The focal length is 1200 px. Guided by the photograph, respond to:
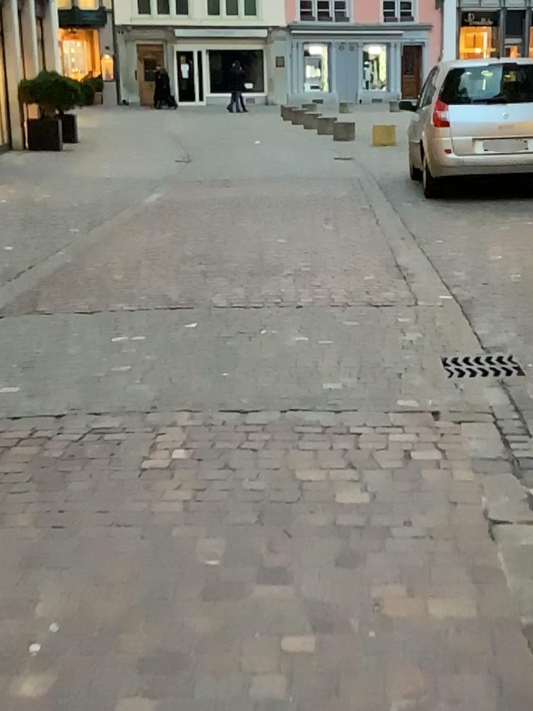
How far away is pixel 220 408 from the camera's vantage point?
457 cm

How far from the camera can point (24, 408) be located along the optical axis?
15.4ft

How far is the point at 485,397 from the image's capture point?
15.0 feet

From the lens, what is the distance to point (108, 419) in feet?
14.8

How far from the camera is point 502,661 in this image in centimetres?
268

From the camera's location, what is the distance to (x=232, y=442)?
422 cm

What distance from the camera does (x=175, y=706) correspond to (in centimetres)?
254

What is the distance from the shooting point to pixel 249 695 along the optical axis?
2.57 metres

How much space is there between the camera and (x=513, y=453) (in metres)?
4.01
